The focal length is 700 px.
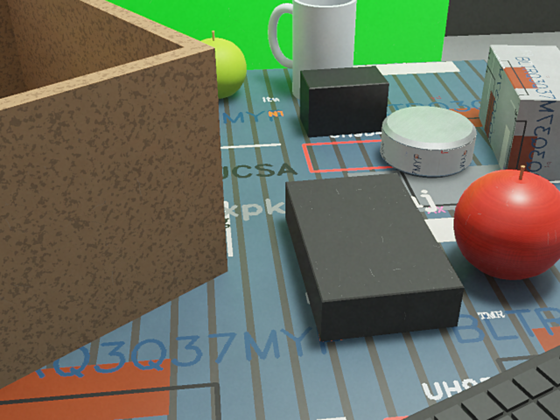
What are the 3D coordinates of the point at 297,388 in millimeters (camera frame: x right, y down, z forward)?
(11, 107, 420)

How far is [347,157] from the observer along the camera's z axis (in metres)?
0.662

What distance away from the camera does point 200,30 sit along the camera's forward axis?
100.5 cm

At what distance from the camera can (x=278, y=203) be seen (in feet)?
1.949

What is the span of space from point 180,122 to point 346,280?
0.145 m

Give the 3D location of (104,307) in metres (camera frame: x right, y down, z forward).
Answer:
(-0.112, 0.062, 0.450)

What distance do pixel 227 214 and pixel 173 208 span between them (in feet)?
0.419

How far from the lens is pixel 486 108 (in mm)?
699

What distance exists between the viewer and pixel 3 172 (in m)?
0.365

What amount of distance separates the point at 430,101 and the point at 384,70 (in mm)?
98

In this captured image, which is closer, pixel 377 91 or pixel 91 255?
pixel 91 255

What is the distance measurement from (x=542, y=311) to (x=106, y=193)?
0.980 ft

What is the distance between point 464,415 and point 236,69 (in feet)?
1.544

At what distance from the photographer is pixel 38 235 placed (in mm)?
394

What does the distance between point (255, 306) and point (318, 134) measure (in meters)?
0.261

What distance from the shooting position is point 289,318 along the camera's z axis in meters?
0.472

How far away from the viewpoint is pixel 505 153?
626mm

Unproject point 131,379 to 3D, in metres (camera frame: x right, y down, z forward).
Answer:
(-0.090, 0.103, 0.427)

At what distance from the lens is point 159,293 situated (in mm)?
478
